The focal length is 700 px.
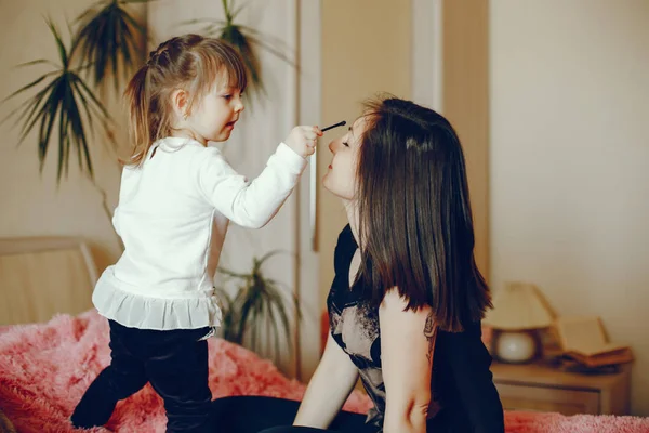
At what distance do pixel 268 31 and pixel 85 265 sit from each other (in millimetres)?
1187

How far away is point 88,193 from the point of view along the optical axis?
2773 mm

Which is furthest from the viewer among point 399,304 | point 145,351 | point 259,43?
point 259,43

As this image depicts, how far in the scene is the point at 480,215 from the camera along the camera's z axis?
3.35m

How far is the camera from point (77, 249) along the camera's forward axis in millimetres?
2631

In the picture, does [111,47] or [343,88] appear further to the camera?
[343,88]

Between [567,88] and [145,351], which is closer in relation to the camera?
[145,351]

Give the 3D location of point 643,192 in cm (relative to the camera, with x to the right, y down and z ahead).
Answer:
(143, -11, 315)

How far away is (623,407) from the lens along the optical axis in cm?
290

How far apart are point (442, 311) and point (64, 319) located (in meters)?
1.27

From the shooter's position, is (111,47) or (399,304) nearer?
(399,304)

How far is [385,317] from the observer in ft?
4.10

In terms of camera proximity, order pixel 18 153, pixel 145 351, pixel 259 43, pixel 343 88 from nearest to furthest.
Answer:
pixel 145 351, pixel 18 153, pixel 259 43, pixel 343 88

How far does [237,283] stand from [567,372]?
142 cm

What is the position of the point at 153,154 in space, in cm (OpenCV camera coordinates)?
(-37, -13, 151)

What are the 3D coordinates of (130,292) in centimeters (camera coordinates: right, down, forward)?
(-41, 16, 148)

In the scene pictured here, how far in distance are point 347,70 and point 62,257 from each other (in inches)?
69.6

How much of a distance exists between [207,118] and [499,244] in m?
2.27

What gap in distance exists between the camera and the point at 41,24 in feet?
8.34

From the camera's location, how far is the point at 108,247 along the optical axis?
9.49ft

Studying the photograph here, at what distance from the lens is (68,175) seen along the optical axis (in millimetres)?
2670

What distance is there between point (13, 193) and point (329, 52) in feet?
5.58

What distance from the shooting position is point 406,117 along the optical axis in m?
1.28
